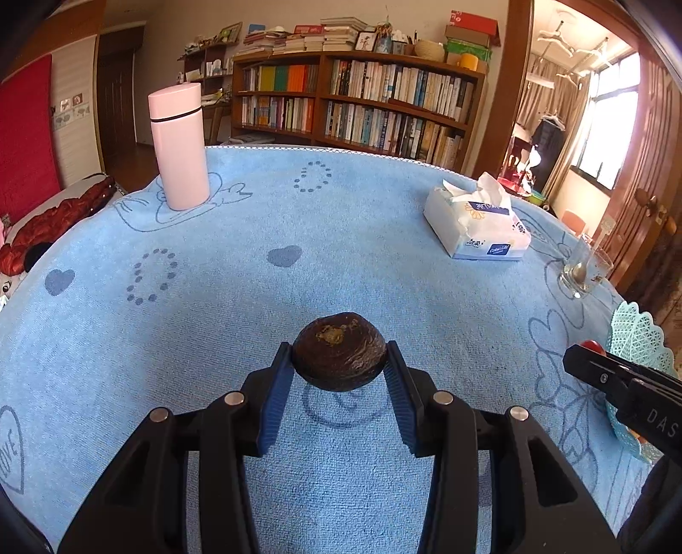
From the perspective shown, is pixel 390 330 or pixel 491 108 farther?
pixel 491 108

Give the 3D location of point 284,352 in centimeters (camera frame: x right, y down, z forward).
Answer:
(-2.3, 3.1, 11.0)

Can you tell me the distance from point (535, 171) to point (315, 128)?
3.962 m

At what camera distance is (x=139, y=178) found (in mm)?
2045

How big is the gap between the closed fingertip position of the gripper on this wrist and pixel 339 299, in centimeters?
8.0

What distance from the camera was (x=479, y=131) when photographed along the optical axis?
101.3 cm

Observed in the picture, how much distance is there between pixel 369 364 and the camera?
4.28 inches

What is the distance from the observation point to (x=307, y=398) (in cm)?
15.1

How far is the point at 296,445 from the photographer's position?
12.9 centimetres

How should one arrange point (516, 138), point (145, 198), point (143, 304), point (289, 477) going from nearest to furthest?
point (289, 477) < point (143, 304) < point (145, 198) < point (516, 138)

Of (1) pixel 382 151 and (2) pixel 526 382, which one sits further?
(1) pixel 382 151

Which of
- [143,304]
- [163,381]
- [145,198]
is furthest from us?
[145,198]

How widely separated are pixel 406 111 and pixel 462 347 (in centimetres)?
118.6

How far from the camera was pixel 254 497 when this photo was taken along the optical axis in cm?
10.1

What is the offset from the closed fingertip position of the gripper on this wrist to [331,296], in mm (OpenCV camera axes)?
(-5, -23, 79)

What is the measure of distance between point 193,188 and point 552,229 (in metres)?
0.588

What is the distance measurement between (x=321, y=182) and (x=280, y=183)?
0.186ft

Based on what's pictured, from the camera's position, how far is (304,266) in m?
0.229

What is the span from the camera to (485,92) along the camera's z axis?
79.8cm

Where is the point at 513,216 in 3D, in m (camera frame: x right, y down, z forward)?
(0.227, -0.084, 0.279)

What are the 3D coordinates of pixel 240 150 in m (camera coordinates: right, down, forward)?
(-0.156, -0.208, 0.361)

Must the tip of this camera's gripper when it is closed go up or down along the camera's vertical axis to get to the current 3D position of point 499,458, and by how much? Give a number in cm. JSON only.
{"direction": "down", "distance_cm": 1.9}

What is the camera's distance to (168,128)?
204 millimetres

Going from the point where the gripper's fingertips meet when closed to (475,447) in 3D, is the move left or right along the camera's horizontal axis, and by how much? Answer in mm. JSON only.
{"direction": "right", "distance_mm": 37}

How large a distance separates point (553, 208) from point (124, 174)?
6.085 meters

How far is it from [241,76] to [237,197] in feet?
5.930
